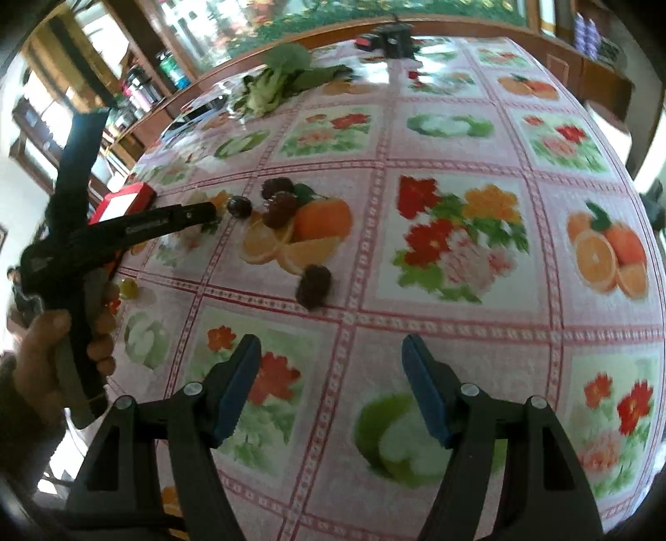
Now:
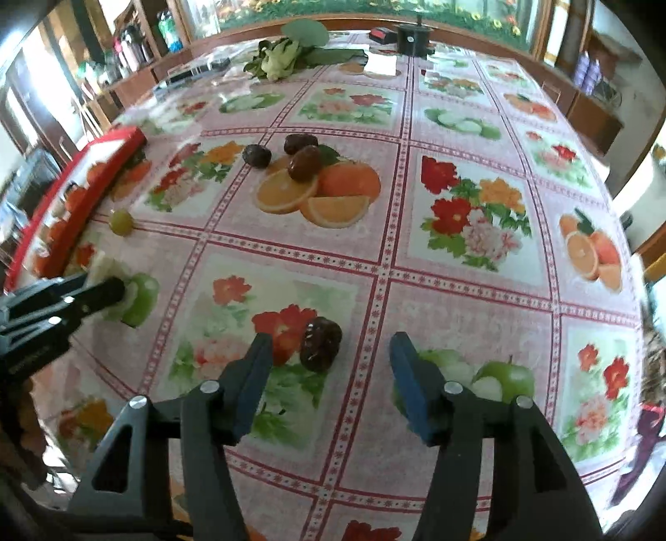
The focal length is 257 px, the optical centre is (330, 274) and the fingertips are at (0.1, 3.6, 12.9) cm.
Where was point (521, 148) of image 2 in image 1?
[518, 140]
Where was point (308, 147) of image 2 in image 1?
[278, 193]
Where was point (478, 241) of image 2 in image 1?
[457, 269]
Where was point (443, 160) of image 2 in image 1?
[422, 176]
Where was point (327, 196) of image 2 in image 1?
[300, 241]
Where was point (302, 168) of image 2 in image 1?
[275, 215]
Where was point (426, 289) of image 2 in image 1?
[393, 332]
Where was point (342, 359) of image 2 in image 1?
[307, 403]
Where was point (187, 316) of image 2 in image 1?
[190, 360]
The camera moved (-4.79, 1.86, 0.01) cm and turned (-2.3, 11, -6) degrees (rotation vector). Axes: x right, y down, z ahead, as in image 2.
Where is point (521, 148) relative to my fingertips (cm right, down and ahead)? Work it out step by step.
Same point in image 1: (518, 140)
Lens distortion: too large to triangulate
Depth by eye ≈ 17.9 cm
Right of the camera ≈ 19.1 cm
Down from the camera ≈ -12.5 cm
From the fingertips = (right, down, depth) - fingertips = (19.1, -12.5, 17.9) - (0.1, 3.6, 12.9) = (19.0, -16.1, 5.0) cm
Between the fingers? no
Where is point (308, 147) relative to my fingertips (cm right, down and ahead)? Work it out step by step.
Same point in image 1: (278, 193)
Lens distortion: small
With the camera's turn undone = (278, 193) rotated by (2.3, -11, 6) degrees = (233, 168)
Shift in x = 233 - 308 = -75 px
Pixels from centre = 233 - 330 = -97 px
Depth = (focal length * move right - pixels from centre * move ahead) / shift = (257 * (-4.79) - (-97) * 0.01) / (-75) = (-1231.03 - (-0.97)) / (-75) = -1230.06 / (-75) = 16.4 cm
Right of the camera ≈ -1.6 cm
Down from the camera ≈ -8.9 cm
From the fingertips = (right, down, depth) - fingertips = (-1.6, -8.9, 16.4) - (0.1, 3.6, 12.9) = (-1.7, -12.5, 3.5) cm
Between the fingers? no
